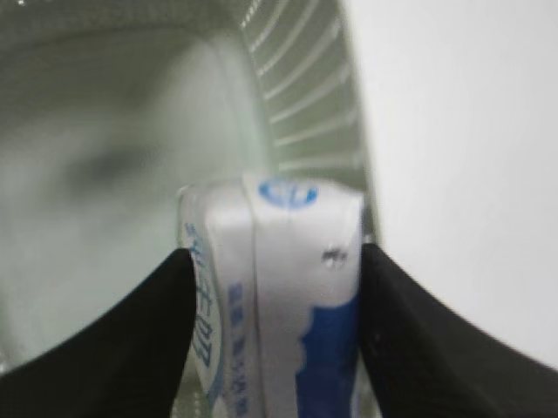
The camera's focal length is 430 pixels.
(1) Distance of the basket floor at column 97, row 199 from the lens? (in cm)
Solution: Around 20.2 cm.
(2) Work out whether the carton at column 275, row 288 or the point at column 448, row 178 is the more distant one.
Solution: The point at column 448, row 178.
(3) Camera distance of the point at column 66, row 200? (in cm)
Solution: Around 19.8 cm.
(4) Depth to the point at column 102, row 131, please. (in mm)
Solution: Around 201 mm.
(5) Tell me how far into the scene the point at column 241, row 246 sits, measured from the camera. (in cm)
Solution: Around 9.7 cm.
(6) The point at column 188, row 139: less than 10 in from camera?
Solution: Yes.
